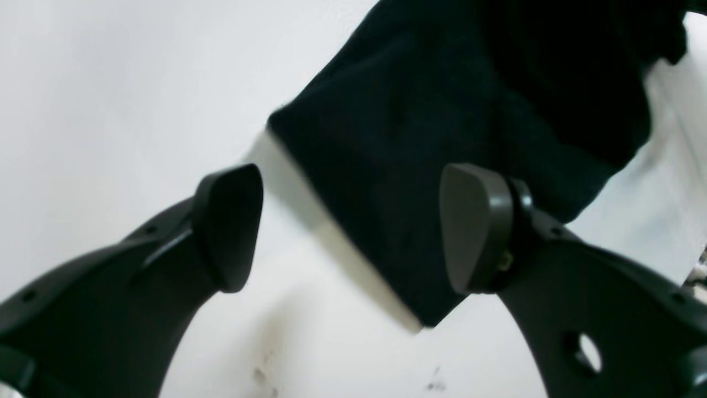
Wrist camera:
From the viewpoint of this photo, the spot at x=167, y=72 is 200 millimeters away.
Between the spot at x=680, y=104 and the spot at x=321, y=204, the distance is 279 millimeters.
The camera's distance to the spot at x=67, y=164 comes out to 197 millimeters.
From the look of it, the spot at x=67, y=63 is 196 millimeters from the camera.
As the crow flies, the spot at x=68, y=192 to the spot at x=465, y=354 is 293 millimeters.
The straight-line distance between the spot at x=67, y=63 and the spot at x=167, y=72 is 66 millimeters.
